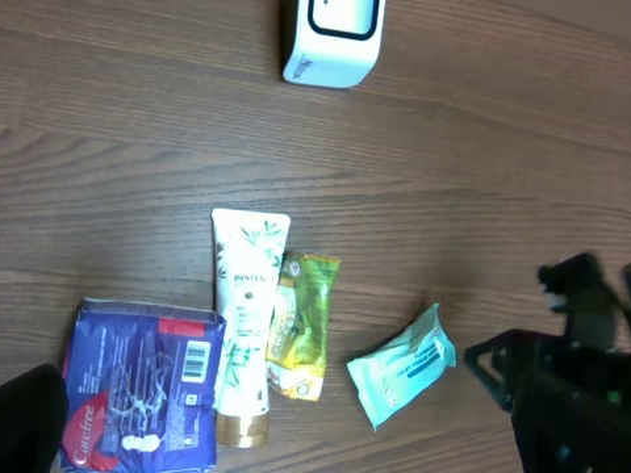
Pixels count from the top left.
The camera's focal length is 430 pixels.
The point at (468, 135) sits 54.3 cm from the camera.
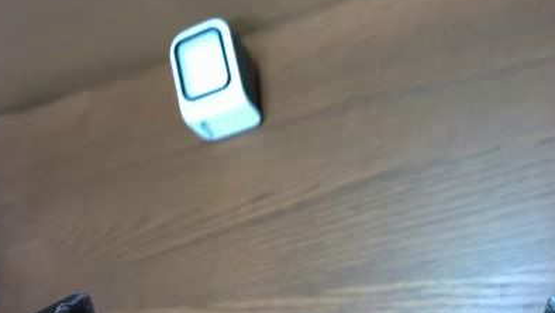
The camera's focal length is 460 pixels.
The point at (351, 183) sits 50.1 cm from the camera.
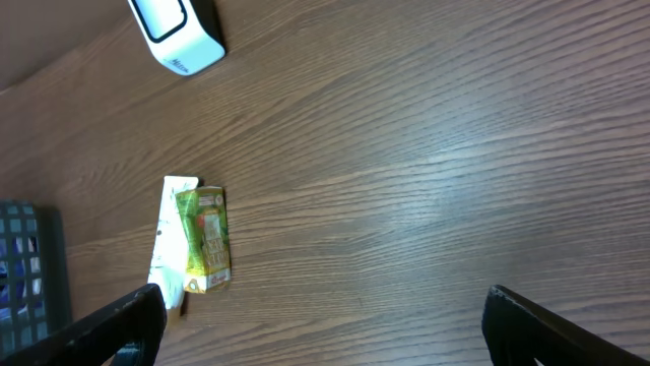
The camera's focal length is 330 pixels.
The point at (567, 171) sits 30.7 cm from the camera.
